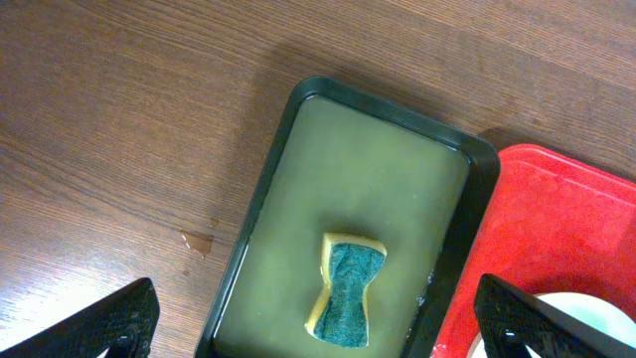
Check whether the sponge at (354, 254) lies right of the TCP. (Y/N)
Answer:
Y
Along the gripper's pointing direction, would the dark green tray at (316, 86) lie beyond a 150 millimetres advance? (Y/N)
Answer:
Y
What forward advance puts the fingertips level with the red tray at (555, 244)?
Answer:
around 18.8 centimetres
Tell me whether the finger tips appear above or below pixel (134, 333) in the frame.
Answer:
above
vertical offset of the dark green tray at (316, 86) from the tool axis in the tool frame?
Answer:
2.3 centimetres up
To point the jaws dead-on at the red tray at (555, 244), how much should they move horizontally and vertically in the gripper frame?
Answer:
23.6 centimetres to the right, then 12.6 centimetres down
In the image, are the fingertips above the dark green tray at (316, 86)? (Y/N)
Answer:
N
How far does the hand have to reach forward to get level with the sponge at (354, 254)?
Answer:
around 15.0 centimetres
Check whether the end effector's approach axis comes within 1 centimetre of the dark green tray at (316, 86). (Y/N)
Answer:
N
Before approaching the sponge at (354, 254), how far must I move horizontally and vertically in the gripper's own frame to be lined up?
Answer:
3.0 centimetres to the right, then 10.7 centimetres down
